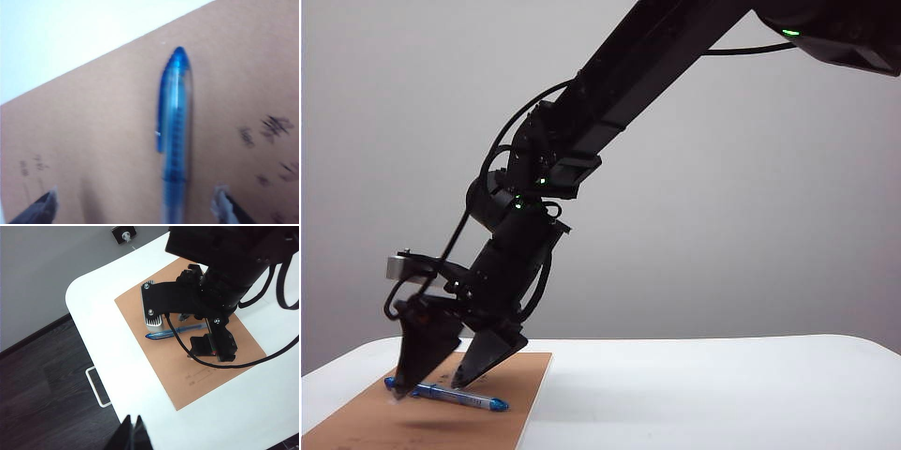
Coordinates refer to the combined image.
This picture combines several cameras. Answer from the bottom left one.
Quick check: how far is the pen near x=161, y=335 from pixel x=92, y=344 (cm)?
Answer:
15.0 centimeters
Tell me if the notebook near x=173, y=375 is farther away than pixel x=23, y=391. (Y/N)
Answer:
N
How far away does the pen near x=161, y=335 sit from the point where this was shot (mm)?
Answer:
400 millimeters
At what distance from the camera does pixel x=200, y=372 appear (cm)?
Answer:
38.1 centimeters
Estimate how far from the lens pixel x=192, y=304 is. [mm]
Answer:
277 millimeters
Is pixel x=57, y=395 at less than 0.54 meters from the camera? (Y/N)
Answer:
N
